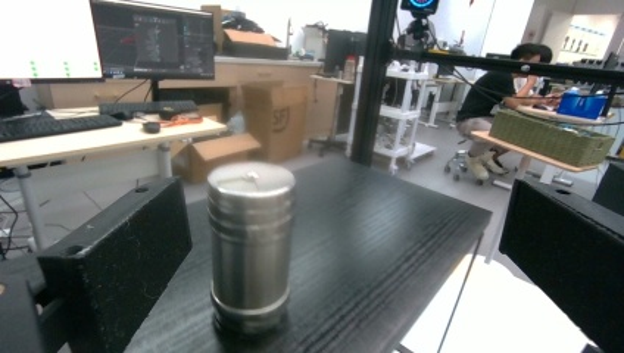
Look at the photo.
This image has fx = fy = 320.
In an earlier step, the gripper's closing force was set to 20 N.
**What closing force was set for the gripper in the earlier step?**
The gripper's closing force was set to 20 N.

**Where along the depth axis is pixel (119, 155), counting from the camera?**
5.1 feet

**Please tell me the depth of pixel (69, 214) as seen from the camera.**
5.9 feet

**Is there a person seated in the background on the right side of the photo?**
Yes, a person is seated in the background on the right side.

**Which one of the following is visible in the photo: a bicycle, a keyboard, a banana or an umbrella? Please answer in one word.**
Keyboard

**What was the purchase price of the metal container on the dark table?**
The purchase price of the metal container cannot be determined from the photo.

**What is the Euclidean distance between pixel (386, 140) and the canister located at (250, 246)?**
10.2 feet

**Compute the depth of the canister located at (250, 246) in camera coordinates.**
0.5 feet

